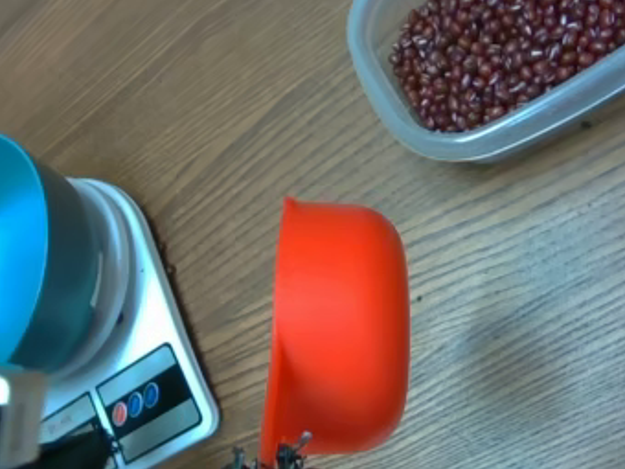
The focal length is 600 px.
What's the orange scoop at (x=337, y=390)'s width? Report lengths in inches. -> 1.1in.
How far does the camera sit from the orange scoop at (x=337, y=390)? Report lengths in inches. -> 4.7in.
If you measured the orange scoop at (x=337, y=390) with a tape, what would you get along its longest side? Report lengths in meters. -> 0.056m.
